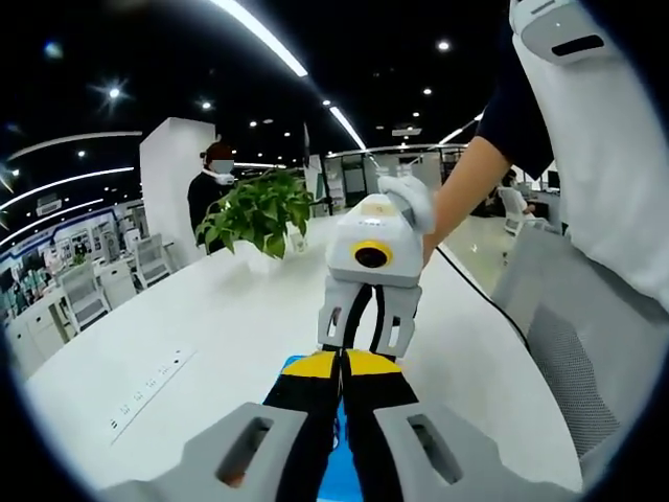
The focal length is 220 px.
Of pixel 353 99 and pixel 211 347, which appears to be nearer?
pixel 211 347

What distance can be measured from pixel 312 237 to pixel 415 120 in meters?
5.335

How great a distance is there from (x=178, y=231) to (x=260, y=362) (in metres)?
2.937

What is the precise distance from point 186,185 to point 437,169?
556.0 centimetres

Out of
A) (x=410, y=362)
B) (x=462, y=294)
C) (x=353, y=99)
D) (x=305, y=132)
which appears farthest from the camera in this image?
(x=353, y=99)

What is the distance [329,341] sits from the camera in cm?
16.6

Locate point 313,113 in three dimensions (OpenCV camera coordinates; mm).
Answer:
(-522, -2848, 3926)

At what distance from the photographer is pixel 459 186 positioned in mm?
245

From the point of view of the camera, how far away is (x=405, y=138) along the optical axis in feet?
16.838

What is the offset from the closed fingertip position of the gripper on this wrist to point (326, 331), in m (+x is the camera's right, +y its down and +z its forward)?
(-0.013, 0.007, 0.056)

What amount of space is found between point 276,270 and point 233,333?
34.2 cm

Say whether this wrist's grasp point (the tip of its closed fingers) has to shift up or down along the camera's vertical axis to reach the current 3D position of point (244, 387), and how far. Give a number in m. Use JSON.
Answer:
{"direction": "down", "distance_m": 0.138}

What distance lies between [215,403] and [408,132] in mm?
6125

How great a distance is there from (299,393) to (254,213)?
1.971 ft

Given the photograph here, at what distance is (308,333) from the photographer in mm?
376

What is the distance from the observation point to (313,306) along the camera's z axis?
1.520 feet

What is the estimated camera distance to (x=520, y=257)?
322 millimetres

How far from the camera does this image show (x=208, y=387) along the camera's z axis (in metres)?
0.245

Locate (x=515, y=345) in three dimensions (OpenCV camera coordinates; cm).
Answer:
(27.1, 14.5, 23.1)

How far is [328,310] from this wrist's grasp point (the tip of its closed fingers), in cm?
6.9

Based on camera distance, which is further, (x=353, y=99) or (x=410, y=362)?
(x=353, y=99)

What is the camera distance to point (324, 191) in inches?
80.51

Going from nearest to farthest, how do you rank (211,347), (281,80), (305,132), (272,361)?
(272,361) < (211,347) < (305,132) < (281,80)

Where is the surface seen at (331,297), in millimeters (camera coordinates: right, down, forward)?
(-6, 40, 188)

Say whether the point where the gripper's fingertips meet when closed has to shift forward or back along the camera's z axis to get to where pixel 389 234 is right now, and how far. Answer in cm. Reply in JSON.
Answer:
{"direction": "forward", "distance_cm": 2.8}

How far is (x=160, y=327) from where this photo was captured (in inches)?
15.78

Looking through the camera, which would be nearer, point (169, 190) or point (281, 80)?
point (169, 190)
